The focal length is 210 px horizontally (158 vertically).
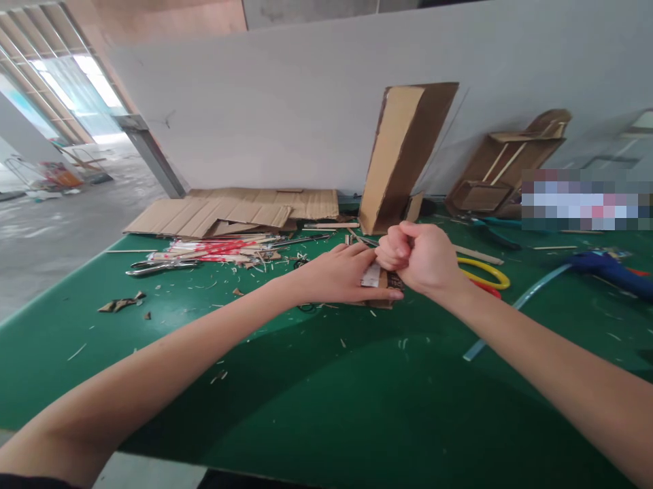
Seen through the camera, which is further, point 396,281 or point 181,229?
point 181,229

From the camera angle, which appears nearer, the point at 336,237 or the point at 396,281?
the point at 396,281

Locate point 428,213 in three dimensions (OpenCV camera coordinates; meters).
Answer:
(0.233, -0.096, 0.538)

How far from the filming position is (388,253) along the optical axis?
0.831 feet

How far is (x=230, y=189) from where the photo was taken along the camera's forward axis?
0.58m

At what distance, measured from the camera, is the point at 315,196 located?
547 millimetres

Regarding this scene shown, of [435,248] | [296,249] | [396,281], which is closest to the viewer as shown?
[435,248]

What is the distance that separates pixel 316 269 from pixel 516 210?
0.51 meters

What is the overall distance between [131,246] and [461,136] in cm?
76.0

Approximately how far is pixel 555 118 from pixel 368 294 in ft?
1.56

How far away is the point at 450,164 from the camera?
0.53 m

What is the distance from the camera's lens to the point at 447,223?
509mm

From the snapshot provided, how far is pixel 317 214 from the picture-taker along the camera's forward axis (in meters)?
0.46

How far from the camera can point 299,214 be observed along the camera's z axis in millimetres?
466

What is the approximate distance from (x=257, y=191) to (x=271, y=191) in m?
0.04

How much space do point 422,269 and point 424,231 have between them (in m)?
0.05

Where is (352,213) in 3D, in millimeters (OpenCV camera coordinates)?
(59, -101, 539)

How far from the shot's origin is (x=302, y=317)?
29.4 centimetres

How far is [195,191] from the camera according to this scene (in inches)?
22.92

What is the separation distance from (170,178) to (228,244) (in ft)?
1.14

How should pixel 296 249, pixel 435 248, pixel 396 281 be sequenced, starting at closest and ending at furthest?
pixel 435 248 → pixel 396 281 → pixel 296 249

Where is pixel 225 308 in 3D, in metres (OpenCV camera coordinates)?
(-0.105, 0.088, 0.208)
